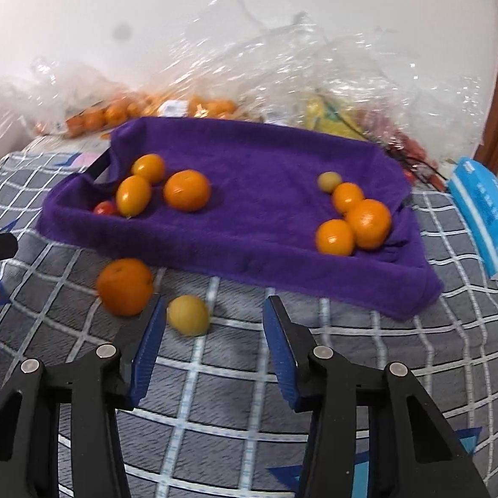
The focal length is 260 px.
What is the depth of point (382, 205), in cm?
18.8
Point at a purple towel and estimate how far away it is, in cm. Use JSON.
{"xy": [253, 167], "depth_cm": 29.6}
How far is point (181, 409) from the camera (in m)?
0.132
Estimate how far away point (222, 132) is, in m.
0.322
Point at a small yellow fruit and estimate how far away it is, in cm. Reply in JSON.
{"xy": [188, 315], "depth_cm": 15.8}
